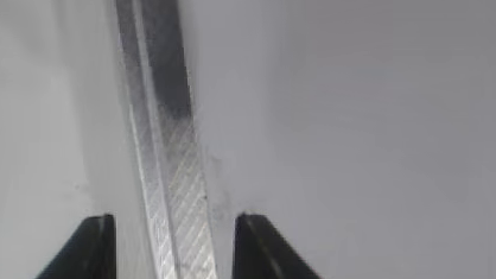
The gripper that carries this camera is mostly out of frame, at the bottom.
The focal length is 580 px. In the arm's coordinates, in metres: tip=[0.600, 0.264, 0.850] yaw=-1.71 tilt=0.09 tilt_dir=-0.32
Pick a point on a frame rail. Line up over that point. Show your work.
Frame rail: at (165, 195)
Going straight down, the gripper lands at: (173, 182)
Error right in the image ~ -0.003 m
Error up in the image ~ -0.003 m
Image right, in the arm's axes = (cos(yaw), sin(yaw)) = (cos(-1.71), sin(-1.71)) = (-0.139, -0.990)
Image up, in the arm's axes = (-sin(yaw), cos(yaw)) = (0.990, -0.139)
Move = error right * image right + error up * image up = -0.003 * (-0.139, -0.990) + (-0.003) * (0.990, -0.139) = (-0.003, 0.003) m
Target = tip + move = (0.600, 0.264) + (-0.003, 0.003) = (0.597, 0.267) m
Length of the move = sqrt((-0.003)**2 + 0.003**2) = 0.004 m
Lined up before the move (within 0.02 m)? 0.004 < 0.02, so yes
